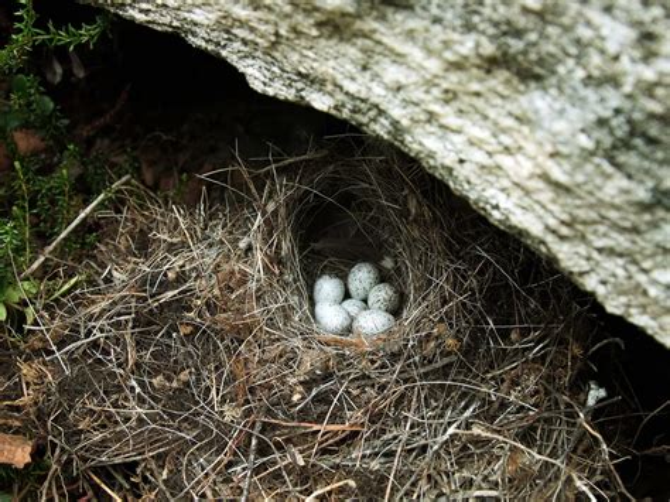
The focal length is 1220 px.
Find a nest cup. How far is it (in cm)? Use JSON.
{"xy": [361, 234], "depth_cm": 64.6}
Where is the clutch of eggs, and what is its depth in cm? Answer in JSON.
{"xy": [356, 304], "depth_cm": 62.6}
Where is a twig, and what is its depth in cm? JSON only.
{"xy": [72, 226], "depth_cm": 61.1}
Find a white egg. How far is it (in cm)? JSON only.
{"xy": [372, 323], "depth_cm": 60.3}
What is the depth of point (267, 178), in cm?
62.1
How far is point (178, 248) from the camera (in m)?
0.608
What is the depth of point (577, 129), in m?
0.435
